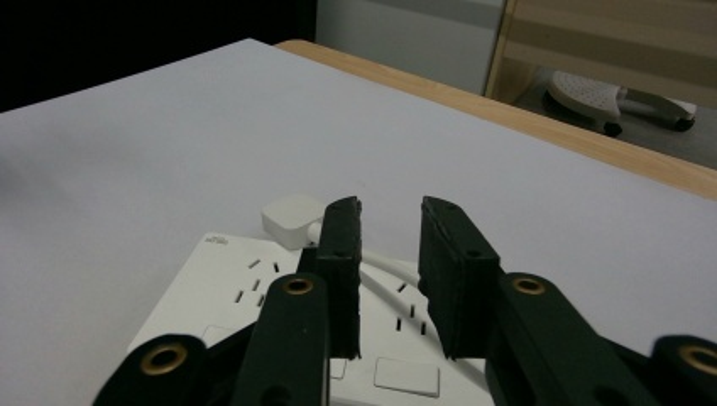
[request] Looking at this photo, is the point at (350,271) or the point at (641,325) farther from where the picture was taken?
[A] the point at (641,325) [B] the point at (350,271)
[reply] A
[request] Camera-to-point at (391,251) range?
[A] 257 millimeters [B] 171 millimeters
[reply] A
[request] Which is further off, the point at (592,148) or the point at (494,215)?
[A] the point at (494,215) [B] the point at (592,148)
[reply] B
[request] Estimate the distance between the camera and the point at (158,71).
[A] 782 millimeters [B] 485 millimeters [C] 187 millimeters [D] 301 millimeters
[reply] B
